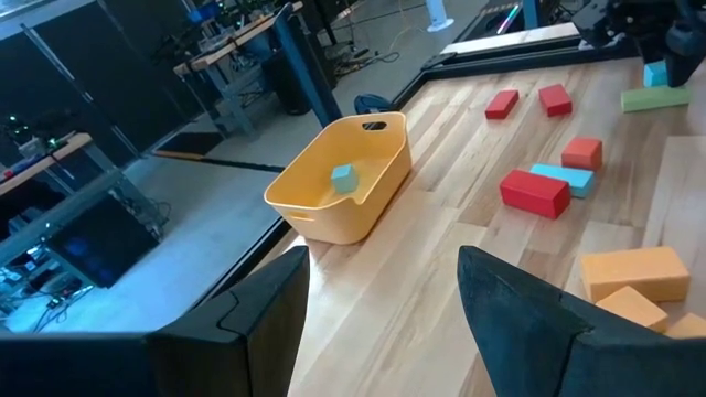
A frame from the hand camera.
If a curtain were drawn across the photo starting from the left edge, would the blue block at pixel (579, 176) be hidden before the centre is? No.
Which way, right or left, should a helper shove the blue block at pixel (579, 176), as seen by the camera, so the gap between it and the gripper shrinks? Left.
If the camera were level and pointing due north, would the red-orange block at pixel (581, 154) be toward the east or west? East.
